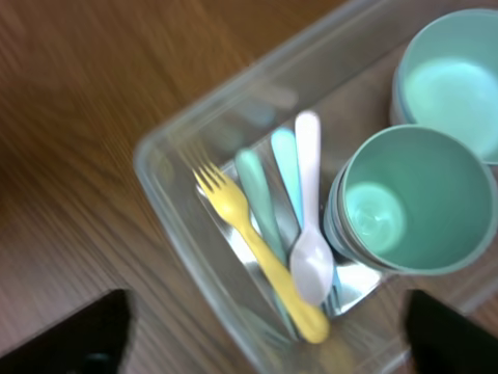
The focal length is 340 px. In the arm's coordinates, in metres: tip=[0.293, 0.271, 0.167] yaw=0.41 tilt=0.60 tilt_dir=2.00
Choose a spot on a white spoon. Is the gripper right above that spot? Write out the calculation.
White spoon: pixel (312, 263)
Spot straight below the gripper: (265, 267)
Offset right in the picture ~ 0.035 m
Offset up in the picture ~ 0.003 m
Picture right, in the arm's axes = (cos(yaw), sin(yaw)) = (cos(0.41), sin(0.41)) = (0.917, 0.399)
Picture up, in the arm's axes = (-sin(yaw), cos(yaw)) = (-0.399, 0.917)
Move = offset right * picture right + offset up * picture up = 0.035 * (0.917, 0.399) + 0.003 * (-0.399, 0.917) = (0.031, 0.017) m
Target = tip + move = (0.293, 0.271) + (0.031, 0.017) = (0.324, 0.288) m
Length of the move = sqrt(0.031**2 + 0.017**2) = 0.035 m
Lined up (within 0.02 m)? 0.035 >= 0.02, so no
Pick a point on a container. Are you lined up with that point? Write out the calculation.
Container: pixel (331, 47)
Spot straight below the gripper: (265, 267)
Offset right in the picture ~ 0.046 m
Offset up in the picture ~ 0.157 m
Picture right, in the arm's axes = (cos(yaw), sin(yaw)) = (cos(0.41), sin(0.41)) = (0.917, 0.399)
Picture up, in the arm's axes = (-sin(yaw), cos(yaw)) = (-0.399, 0.917)
Move = offset right * picture right + offset up * picture up = 0.046 * (0.917, 0.399) + 0.157 * (-0.399, 0.917) = (-0.020, 0.162) m
Target = tip + move = (0.293, 0.271) + (-0.020, 0.162) = (0.273, 0.433) m
Length of the move = sqrt((-0.020)**2 + 0.162**2) = 0.163 m
Lined up (within 0.02 m)? 0.163 >= 0.02, so no
